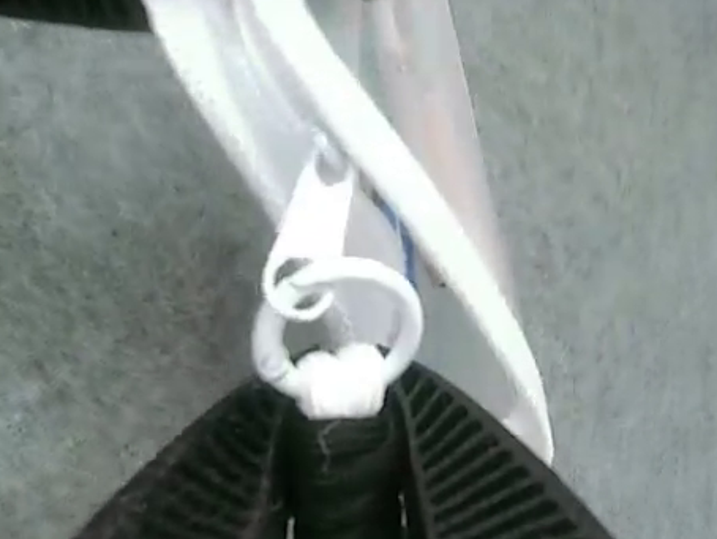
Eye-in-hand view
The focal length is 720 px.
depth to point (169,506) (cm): 9.2
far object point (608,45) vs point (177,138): point (608,45)
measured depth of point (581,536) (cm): 8.6
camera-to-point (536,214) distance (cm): 35.9
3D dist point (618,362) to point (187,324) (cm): 22.4
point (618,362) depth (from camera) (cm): 37.5
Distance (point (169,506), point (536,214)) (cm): 29.6
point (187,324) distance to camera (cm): 29.4
